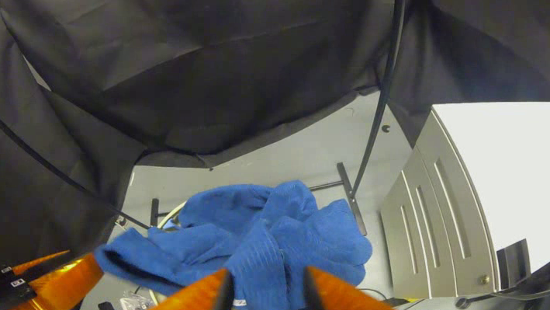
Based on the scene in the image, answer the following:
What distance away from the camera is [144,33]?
710mm

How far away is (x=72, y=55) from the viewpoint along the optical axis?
0.658m

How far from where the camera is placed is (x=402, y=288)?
56.6cm

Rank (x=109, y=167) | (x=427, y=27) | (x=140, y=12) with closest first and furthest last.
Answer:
(x=140, y=12)
(x=427, y=27)
(x=109, y=167)

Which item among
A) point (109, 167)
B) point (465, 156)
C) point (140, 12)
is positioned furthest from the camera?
point (109, 167)

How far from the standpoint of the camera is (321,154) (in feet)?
3.624

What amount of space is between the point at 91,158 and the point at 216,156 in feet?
2.027

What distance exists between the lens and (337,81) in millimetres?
1117

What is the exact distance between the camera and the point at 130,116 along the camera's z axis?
957 millimetres

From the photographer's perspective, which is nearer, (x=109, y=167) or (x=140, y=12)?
(x=140, y=12)

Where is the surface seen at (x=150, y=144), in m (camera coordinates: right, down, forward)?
(-0.633, -0.061, 1.152)

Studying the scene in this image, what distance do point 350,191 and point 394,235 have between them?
1.003 feet

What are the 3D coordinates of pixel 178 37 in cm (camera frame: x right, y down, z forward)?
(-34.4, -48.6, 76.4)

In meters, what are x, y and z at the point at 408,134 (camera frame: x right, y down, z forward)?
(0.657, -0.115, 1.098)

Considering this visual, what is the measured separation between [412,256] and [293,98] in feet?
2.886

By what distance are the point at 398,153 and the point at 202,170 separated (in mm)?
919

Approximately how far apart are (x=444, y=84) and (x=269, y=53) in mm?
755

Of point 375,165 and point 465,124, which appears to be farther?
point 375,165

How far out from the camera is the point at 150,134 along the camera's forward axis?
1.062 m

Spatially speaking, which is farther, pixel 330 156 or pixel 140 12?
pixel 330 156

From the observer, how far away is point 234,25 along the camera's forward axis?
780 mm

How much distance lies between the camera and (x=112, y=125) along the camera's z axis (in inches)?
38.63

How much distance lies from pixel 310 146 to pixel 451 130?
0.786 metres
